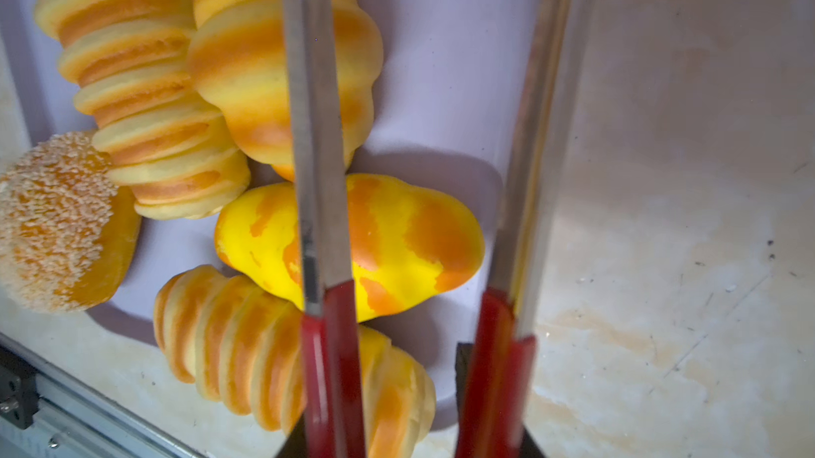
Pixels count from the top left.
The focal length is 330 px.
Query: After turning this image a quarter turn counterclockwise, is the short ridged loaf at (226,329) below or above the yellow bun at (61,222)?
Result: above
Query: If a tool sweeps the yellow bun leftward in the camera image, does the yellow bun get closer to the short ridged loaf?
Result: no
